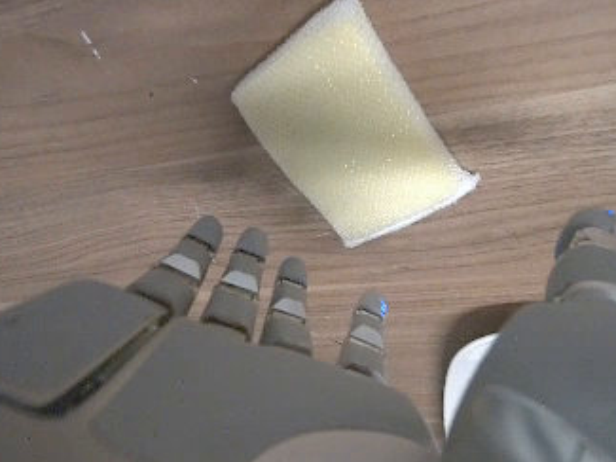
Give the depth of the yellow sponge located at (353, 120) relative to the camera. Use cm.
19.9
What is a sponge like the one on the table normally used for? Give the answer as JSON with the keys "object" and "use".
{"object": "sponge", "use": "washing dishes and wiping surfaces clean"}
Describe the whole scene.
A pale yellow sponge with a mesh-like cover lies on a brown wood-grain surface. Grey robotic fingers reach in from the bottom of the view, and another grey robotic part is at the right. Part of a white object shows near the bottom right.
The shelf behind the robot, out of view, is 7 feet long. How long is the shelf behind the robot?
7 feet
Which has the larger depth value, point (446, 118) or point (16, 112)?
point (16, 112)
